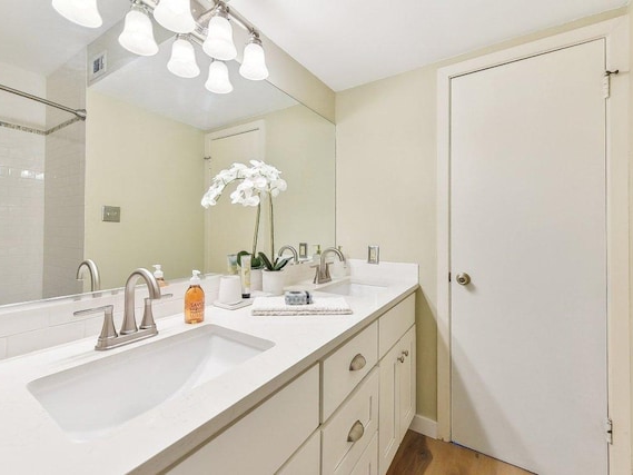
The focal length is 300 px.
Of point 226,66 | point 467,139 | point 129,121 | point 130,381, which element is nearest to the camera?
point 130,381

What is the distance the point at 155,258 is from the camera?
108 cm

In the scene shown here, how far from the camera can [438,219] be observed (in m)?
1.66

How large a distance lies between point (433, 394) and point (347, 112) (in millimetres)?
1778

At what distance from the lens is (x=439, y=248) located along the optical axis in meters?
1.66

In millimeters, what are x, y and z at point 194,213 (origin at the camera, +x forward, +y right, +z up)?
(1210, -501, 99)

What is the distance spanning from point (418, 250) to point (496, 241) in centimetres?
38

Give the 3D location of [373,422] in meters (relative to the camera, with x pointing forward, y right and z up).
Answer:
(1.17, 0.22, -0.71)

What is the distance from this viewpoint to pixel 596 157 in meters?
1.33

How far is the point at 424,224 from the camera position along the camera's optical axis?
5.64ft

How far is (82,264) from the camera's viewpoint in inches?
35.2

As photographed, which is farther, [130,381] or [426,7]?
[426,7]

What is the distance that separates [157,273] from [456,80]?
1.72 meters

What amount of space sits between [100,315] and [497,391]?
1766mm

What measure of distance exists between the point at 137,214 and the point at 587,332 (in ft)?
6.25

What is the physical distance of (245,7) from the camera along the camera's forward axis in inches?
50.4

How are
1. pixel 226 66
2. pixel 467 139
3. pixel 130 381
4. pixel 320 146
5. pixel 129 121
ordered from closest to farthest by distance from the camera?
pixel 130 381
pixel 129 121
pixel 226 66
pixel 467 139
pixel 320 146

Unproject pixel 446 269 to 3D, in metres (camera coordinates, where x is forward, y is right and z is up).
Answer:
(1.65, 0.70, -0.17)

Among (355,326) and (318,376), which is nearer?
(318,376)

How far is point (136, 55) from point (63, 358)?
0.96 m

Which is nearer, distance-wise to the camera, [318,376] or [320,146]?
[318,376]

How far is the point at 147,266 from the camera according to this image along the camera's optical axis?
1.05m

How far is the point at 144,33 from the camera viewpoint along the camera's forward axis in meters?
0.96
